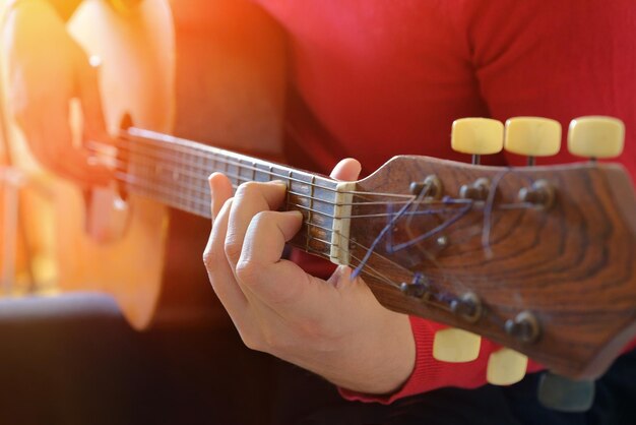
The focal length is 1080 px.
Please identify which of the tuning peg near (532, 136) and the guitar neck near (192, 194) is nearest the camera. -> That would be the tuning peg.
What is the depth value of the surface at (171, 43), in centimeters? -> Estimated at 89.4 cm.
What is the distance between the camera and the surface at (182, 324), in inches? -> 37.2 in or so.
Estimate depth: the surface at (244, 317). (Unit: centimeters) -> Roughly 71.5 cm from the viewpoint.
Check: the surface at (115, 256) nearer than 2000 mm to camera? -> Yes.
